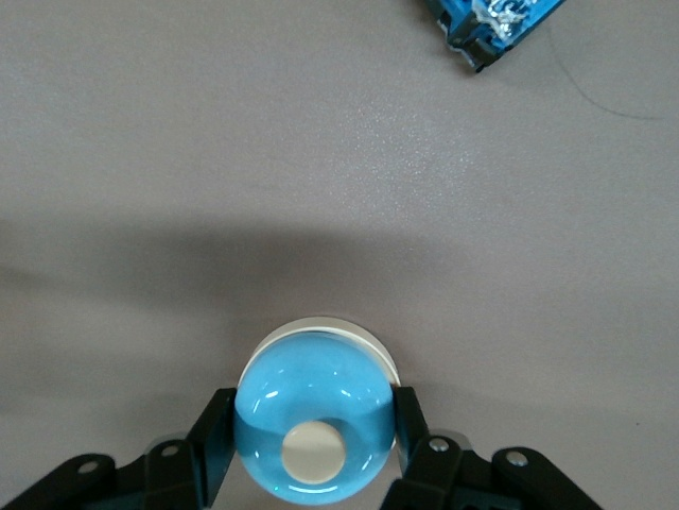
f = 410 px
**What's the z-distance of the bell seen at x=314, y=420 from the camera?**
125 mm

**ok so pixel x=186, y=477 and pixel x=376, y=85, which one is further away from the camera in this shot**
Pixel x=376, y=85

**Please compute the straight-line distance between pixel x=560, y=20 and the bell seen at x=314, y=420.**
167 mm

**how far away is pixel x=526, y=255 from pixel x=644, y=291**
51 mm

**In this picture, how far from the camera is pixel x=560, y=20?**
152 mm

**Is the camera more than 400 mm away from pixel x=644, y=291?**
No

**So how far away from us is pixel x=132, y=191 in this picture?**
155 mm

